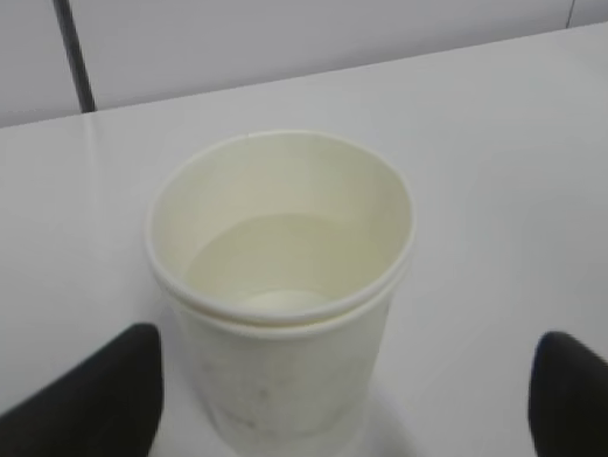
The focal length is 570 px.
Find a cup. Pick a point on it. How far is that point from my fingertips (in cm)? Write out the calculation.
Where the fingertips would meet: pixel (353, 354), depth ~ 12.0 cm
Cup: pixel (280, 233), depth ~ 19.7 cm
Forward = object depth - fingertip depth = 19.7 - 12.0 = 7.7 cm
Right of the fingertips ~ -2.3 cm
Down from the fingertips ~ -2.1 cm
Distance = sqrt(forward**2 + right**2 + down**2) = sqrt(7.7**2 + (-2.3)**2 + (-2.1)**2) = 8.3 cm
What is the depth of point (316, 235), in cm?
19.7
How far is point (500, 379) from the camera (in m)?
0.21
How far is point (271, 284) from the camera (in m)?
0.22
